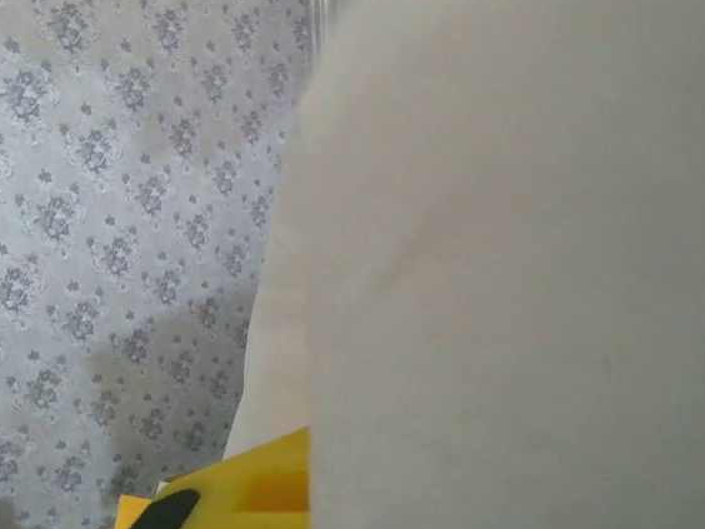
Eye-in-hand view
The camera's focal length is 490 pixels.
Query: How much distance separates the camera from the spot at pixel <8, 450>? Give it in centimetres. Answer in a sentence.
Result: The spot at pixel <8, 450> is at a depth of 56.0 cm.
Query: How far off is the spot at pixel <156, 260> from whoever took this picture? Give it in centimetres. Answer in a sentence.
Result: The range from the camera to the spot at pixel <156, 260> is 65.2 cm.
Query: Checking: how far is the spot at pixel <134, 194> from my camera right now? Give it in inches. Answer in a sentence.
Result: Seen from the camera, the spot at pixel <134, 194> lies at a depth of 23.9 in.
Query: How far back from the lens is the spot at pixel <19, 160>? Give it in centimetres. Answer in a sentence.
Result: The spot at pixel <19, 160> appears at a camera distance of 50.2 cm.
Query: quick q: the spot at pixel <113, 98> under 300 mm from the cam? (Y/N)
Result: N.
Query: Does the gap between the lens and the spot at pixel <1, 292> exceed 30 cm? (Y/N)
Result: Y.
